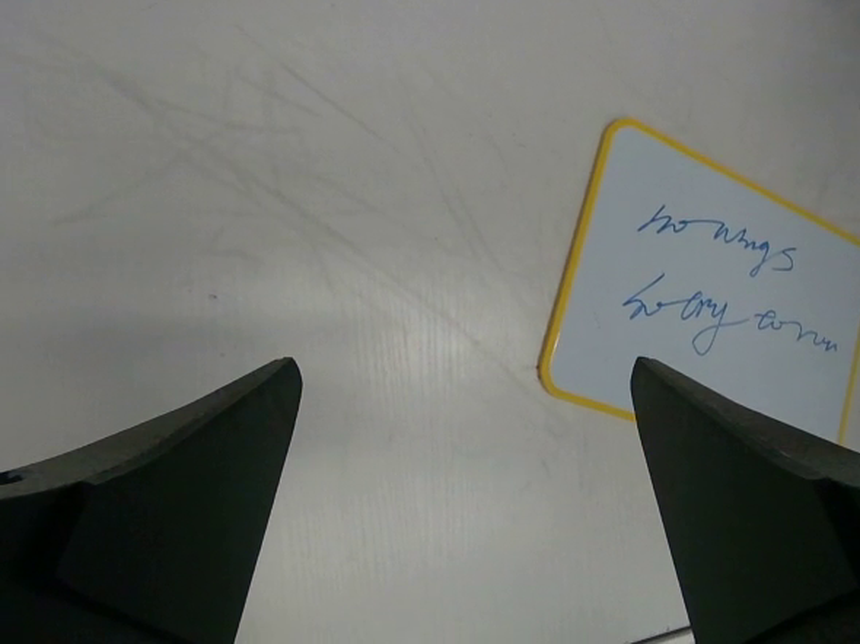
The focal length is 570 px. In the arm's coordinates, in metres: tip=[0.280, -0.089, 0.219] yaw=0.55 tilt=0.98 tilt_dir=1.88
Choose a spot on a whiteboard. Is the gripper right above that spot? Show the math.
Whiteboard: pixel (701, 273)
Where the gripper would land: (325, 349)
Offset right in the picture ≈ 0.283 m
Offset up in the picture ≈ 0.056 m
Picture right, in the arm's axes = (cos(yaw), sin(yaw)) = (cos(0.55), sin(0.55)) = (0.853, 0.523)
Picture up, in the arm's axes = (-sin(yaw), cos(yaw)) = (-0.523, 0.853)
Move = offset right · picture right + offset up · picture up = 0.283 · (0.853, 0.523) + 0.056 · (-0.523, 0.853) = (0.212, 0.196) m
Goal = tip + move = (0.280, -0.089) + (0.212, 0.196) = (0.492, 0.107) m
Distance to move = √(0.212² + 0.196²) = 0.289 m
Lined up (within 0.02 m)? 0.289 ≥ 0.02, so no
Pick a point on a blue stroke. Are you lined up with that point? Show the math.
Blue stroke: pixel (662, 222)
Where the gripper would land: (325, 349)
Offset right in the picture ≈ 0.246 m
Offset up in the picture ≈ 0.094 m
Picture right, in the arm's axes = (cos(yaw), sin(yaw)) = (cos(0.55), sin(0.55)) = (0.853, 0.523)
Picture up, in the arm's axes = (-sin(yaw), cos(yaw)) = (-0.523, 0.853)
Move = offset right · picture right + offset up · picture up = 0.246 · (0.853, 0.523) + 0.094 · (-0.523, 0.853) = (0.161, 0.209) m
Goal = tip + move = (0.280, -0.089) + (0.161, 0.209) = (0.441, 0.120) m
Distance to move = √(0.161² + 0.209²) = 0.264 m
Lined up (within 0.02 m)? 0.264 ≥ 0.02, so no
